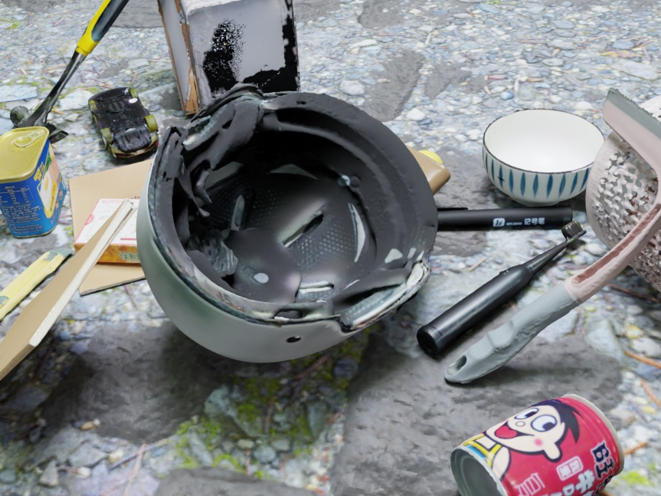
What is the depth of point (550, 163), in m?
0.69
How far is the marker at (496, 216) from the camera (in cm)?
70.0
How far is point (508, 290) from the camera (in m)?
0.61
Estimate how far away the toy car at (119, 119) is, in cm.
91.0
